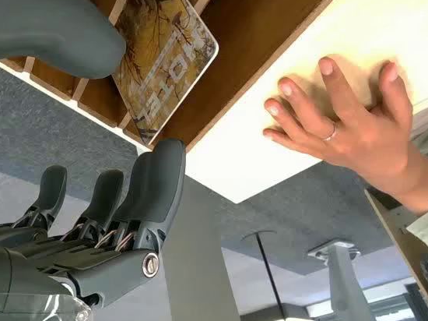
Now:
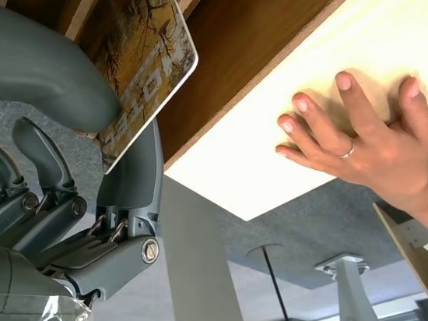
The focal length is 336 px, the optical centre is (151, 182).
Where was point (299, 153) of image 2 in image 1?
[285, 136]
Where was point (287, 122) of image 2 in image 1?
[273, 106]
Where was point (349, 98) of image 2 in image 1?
[331, 83]
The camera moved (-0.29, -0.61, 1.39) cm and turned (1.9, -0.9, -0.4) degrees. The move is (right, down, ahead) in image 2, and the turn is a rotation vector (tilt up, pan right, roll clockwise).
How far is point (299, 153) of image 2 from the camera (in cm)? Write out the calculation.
In image 1: (285, 136)
Lens distortion: small
Corrected for the turn = (285, 136) rotated by (-1.9, 0.9, 0.4) degrees = (291, 148)
Parallax in x = 291 - 299 = -8 px, too small to triangulate
Depth by eye ≈ 36.9 cm
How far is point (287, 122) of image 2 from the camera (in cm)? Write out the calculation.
In image 1: (273, 106)
Lens distortion: small
Corrected for the turn = (273, 106) rotated by (-1.9, 0.9, 0.4) degrees = (279, 118)
Parallax in x = 279 - 287 = -8 px, too small to triangulate
Depth by eye ≈ 33.5 cm
